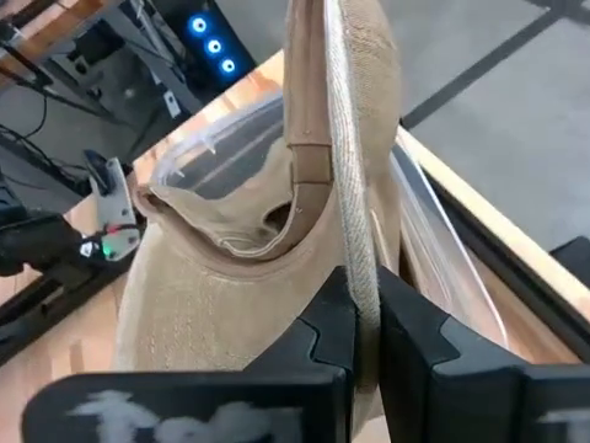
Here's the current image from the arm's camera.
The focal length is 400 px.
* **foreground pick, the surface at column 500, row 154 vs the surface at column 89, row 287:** The surface at column 89, row 287
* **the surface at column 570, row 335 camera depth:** 26 centimeters
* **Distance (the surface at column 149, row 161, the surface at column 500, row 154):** 121 centimeters
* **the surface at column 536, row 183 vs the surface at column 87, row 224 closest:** The surface at column 87, row 224
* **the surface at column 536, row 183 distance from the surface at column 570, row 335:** 116 centimeters
